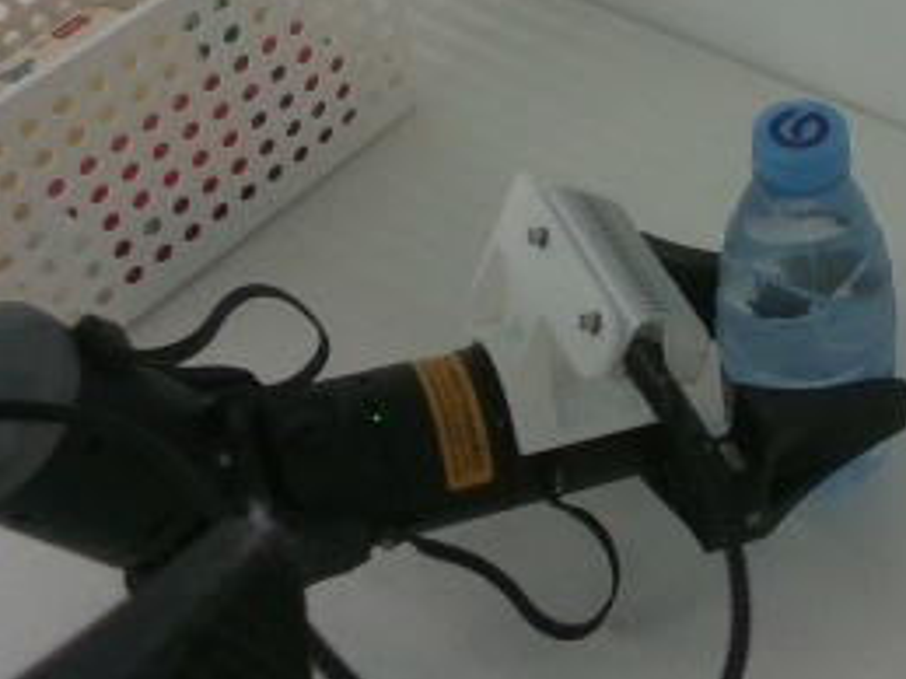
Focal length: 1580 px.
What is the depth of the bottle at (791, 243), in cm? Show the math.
Physical size ≈ 5.3 cm
Edge pixels: (722, 243), (883, 243)
Size in pixels = 883 − 722 = 161 px
Distance from the camera = focal length × physical size ÷ size in pixels = 1580 × 5.3 ÷ 161 = 52.0 cm
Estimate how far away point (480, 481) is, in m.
0.489
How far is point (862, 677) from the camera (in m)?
0.543
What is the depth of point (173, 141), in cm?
64.3
